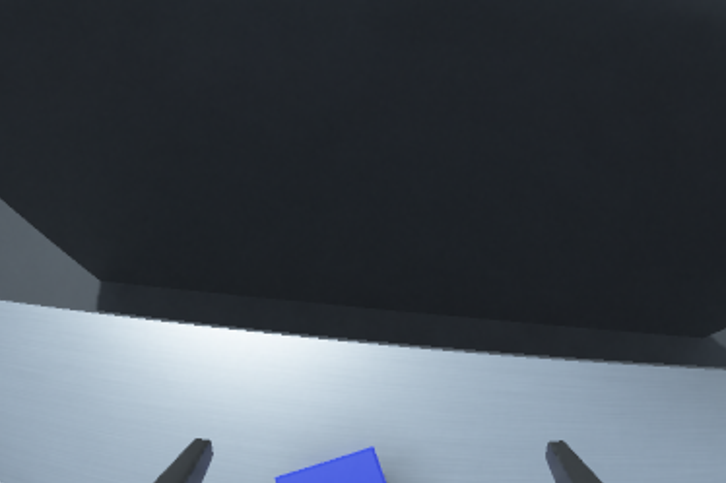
Operator: left or right for the point at (365, 61)
Robot: Left, I think.
Operator: Along the approach axis, how far is the point at (365, 61) ahead of the jaws, in centimeters?
Robot: Close to 32.6 centimeters.
